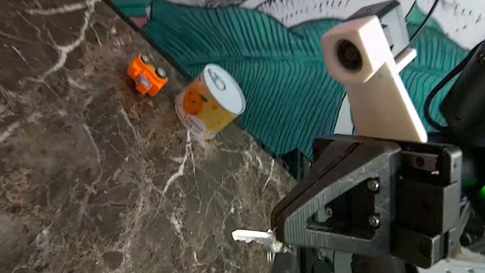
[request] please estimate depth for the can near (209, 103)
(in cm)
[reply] 42.3
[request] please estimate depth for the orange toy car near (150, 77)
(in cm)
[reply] 40.1
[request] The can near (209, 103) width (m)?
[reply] 0.096
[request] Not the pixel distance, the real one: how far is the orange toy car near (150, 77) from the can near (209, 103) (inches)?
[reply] 3.0
